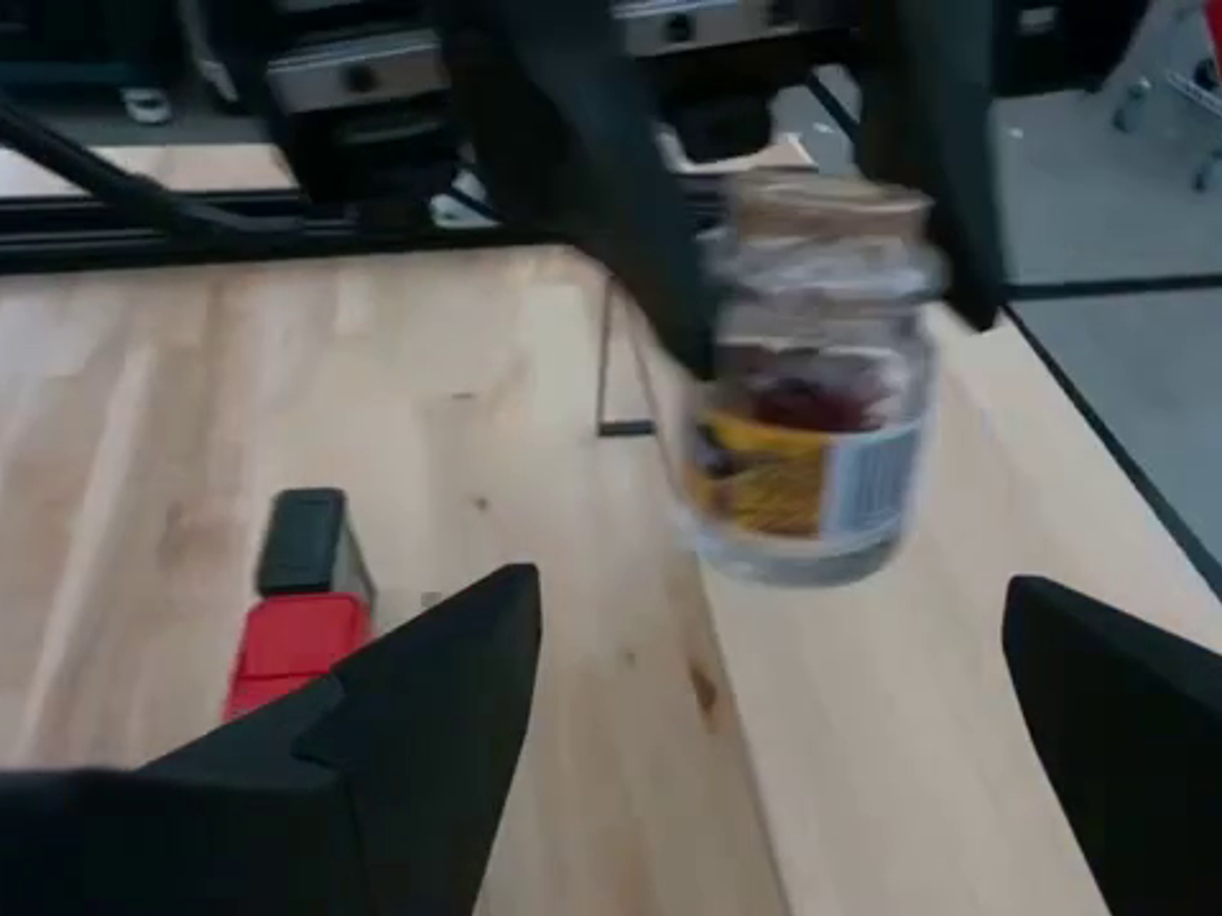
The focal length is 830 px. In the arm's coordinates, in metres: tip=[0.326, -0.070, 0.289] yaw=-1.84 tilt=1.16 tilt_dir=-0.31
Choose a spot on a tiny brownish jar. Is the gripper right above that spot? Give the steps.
Tiny brownish jar: pixel (799, 384)
Where the gripper would land: below the picture
Gap right in the picture ≈ 0.002 m
Gap up in the picture ≈ 0.026 m
Picture right, in the arm's axes = (cos(yaw), sin(yaw)) = (cos(-1.84), sin(-1.84)) = (-0.266, -0.964)
Picture up, in the arm's axes = (-sin(yaw), cos(yaw)) = (0.964, -0.266)
Move = gap right × picture right + gap up × picture up = 0.002 × (-0.266, -0.964) + 0.026 × (0.964, -0.266) = (0.025, -0.009) m
Goal = tip + move = (0.326, -0.070) + (0.025, -0.009) = (0.351, -0.079) m
Distance to move = √(0.025² + (-0.009)²) = 0.027 m
Lined up (within 0.02 m)? 0.027 ≥ 0.02, so no
